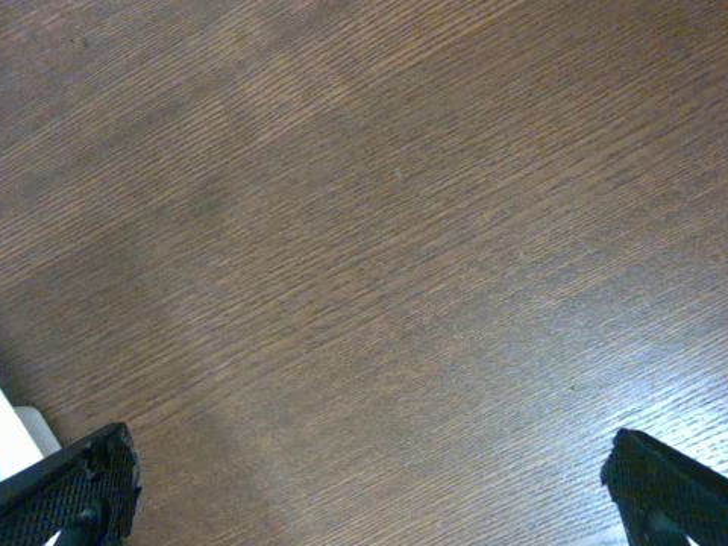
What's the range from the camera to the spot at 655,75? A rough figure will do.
The spot at 655,75 sits about 24 cm away.

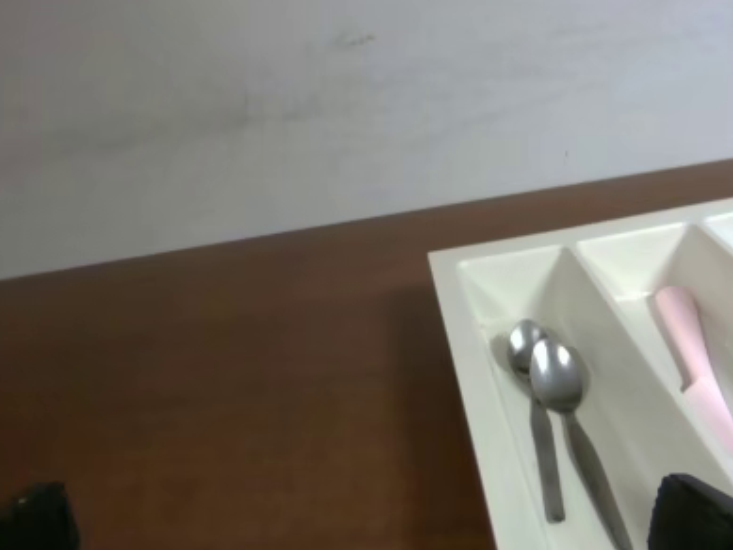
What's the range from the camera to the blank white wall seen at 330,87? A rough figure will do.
The blank white wall seen at 330,87 sits about 58 cm away.

